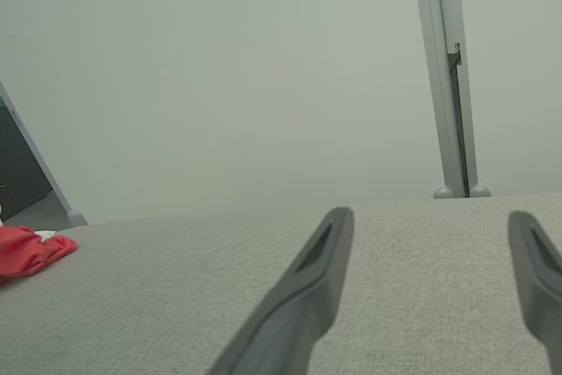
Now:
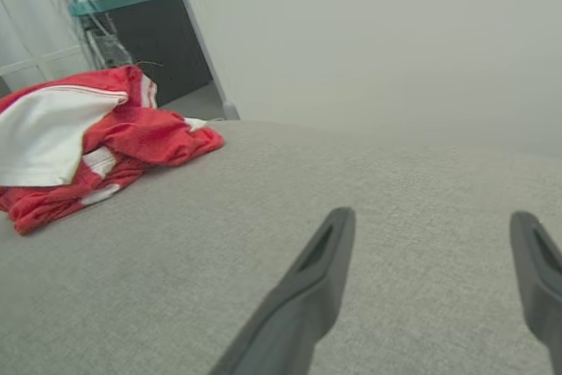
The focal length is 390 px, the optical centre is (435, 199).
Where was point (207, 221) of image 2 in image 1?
[71, 309]
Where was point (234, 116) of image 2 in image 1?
[81, 222]
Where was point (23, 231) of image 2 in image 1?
out of view
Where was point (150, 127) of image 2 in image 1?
[2, 243]
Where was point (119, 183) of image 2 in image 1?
out of view
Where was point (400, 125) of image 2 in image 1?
[258, 202]
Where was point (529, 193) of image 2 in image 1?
hidden
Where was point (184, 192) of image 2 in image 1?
[43, 293]
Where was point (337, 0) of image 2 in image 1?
[178, 102]
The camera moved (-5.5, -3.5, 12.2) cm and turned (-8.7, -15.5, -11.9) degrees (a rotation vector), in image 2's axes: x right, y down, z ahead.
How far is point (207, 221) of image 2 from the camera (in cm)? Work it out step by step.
In image 1: (71, 309)
Lens distortion: too large to triangulate
Depth by eye ≈ 29.8 cm
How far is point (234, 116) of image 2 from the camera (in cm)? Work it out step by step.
In image 1: (81, 222)
Lens distortion: too large to triangulate
Depth by eye ≈ 101.2 cm
